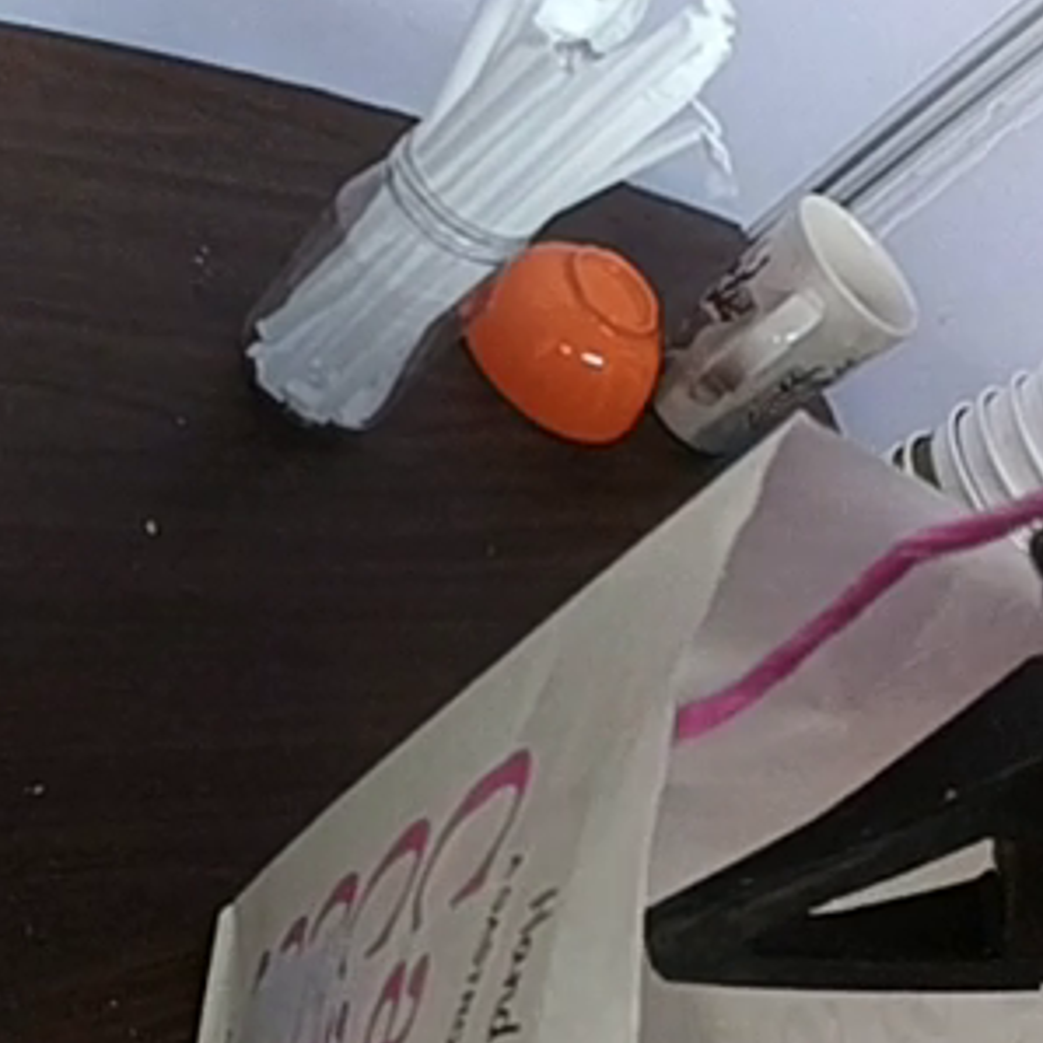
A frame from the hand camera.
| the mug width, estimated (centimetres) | 8 |
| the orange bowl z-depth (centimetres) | 55 |
